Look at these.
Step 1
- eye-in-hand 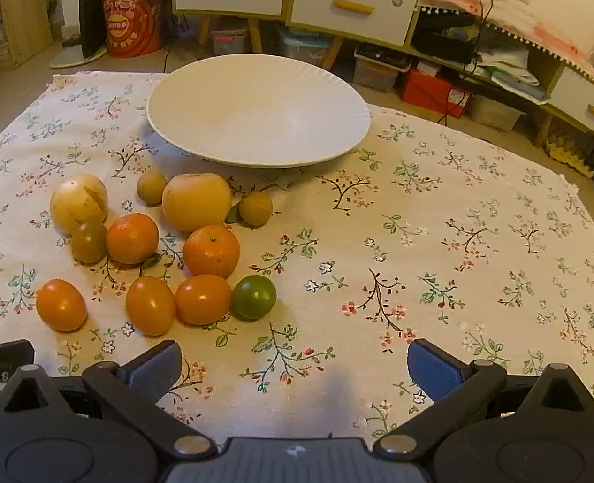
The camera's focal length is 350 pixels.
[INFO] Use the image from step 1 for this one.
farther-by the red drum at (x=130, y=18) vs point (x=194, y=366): 0.804 m
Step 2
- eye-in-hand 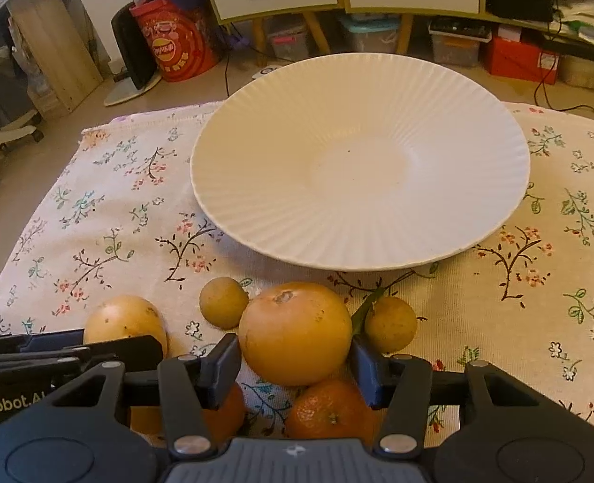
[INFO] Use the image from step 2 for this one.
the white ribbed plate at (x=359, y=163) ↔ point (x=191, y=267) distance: 0.132 m
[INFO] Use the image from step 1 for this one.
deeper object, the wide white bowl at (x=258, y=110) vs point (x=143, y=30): Point (x=143, y=30)
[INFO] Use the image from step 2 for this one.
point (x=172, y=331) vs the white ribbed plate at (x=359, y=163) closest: Point (x=172, y=331)
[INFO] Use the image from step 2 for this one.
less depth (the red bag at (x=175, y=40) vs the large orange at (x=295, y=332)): The large orange
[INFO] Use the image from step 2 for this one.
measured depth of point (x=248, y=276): 0.203 m
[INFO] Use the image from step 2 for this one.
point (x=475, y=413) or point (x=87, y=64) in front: Point (x=475, y=413)
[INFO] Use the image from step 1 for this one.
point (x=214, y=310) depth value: 0.204 m
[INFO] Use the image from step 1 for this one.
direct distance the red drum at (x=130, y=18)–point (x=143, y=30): 0.079 m
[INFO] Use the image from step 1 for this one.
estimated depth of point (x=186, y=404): 0.180 m
